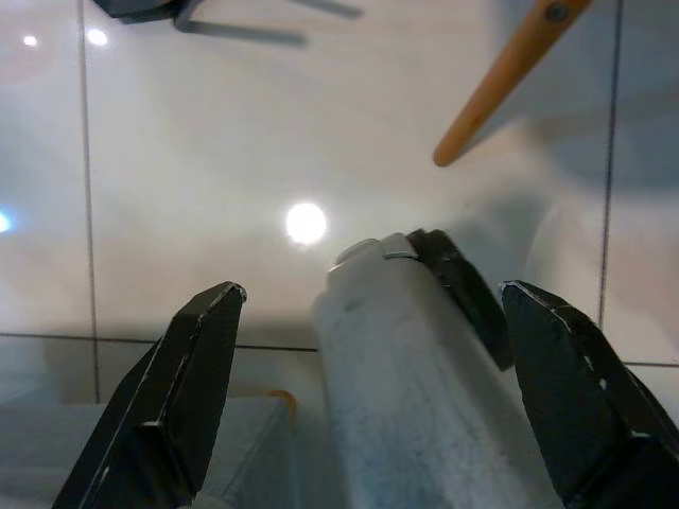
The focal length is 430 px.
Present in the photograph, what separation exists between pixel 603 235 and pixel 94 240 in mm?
615

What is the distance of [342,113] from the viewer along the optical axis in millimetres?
507

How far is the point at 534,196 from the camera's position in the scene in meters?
0.470

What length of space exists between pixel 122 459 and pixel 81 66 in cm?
66.3

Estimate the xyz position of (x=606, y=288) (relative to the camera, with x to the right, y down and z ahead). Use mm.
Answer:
(283, 38, 461)

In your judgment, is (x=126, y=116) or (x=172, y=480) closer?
(x=172, y=480)

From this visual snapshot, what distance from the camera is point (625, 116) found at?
46.0cm

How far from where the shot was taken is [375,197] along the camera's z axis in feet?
1.634

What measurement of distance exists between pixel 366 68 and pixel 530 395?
0.474m

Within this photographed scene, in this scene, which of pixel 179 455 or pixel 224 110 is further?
pixel 224 110

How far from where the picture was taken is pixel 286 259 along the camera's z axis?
51.6 centimetres

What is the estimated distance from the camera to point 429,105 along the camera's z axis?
0.487 meters

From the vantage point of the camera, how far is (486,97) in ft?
1.095

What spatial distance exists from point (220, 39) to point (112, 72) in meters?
0.156

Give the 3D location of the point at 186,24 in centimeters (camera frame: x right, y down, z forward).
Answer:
(-19.6, -28.7, 53.9)

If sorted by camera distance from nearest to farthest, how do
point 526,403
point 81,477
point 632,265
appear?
point 81,477, point 526,403, point 632,265

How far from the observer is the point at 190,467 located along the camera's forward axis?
0.077 meters
